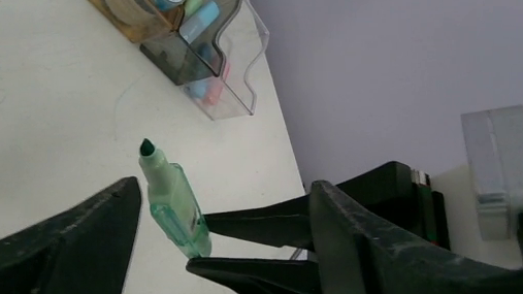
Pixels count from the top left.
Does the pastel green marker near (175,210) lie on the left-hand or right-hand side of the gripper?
Left, I think.

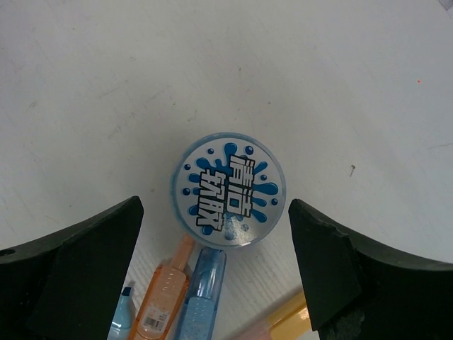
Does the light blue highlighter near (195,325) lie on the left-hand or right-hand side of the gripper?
Left, I think.

